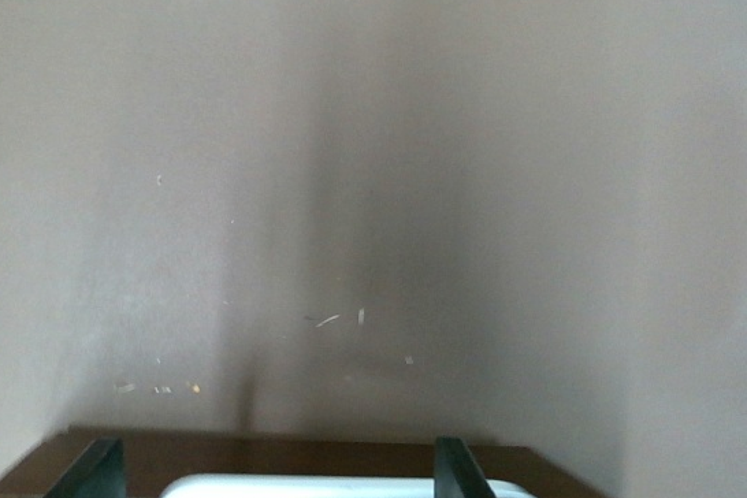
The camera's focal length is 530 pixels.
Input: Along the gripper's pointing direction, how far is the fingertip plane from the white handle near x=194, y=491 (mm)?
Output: Around 42 mm to go.
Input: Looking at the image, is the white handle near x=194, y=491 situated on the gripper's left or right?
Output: Should be left.
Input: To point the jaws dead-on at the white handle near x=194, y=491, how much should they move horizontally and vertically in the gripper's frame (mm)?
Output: Go 37 mm left and 37 mm down.
